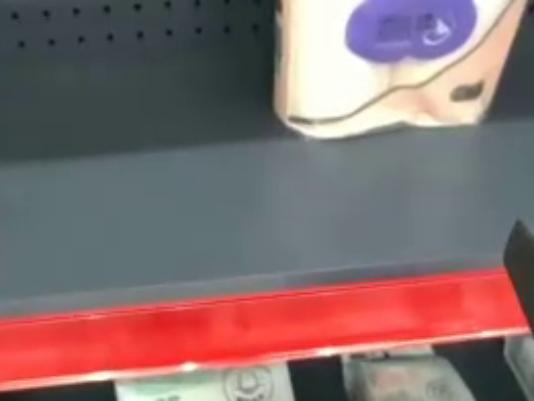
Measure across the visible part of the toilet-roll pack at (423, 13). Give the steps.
Actual size: about 14.7 cm
Endpoints: (277, 13), (520, 13)
Apparent size = 520 - 277 = 243 px
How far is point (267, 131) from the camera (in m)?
0.474
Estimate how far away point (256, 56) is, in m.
0.561
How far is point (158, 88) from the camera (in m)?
0.523
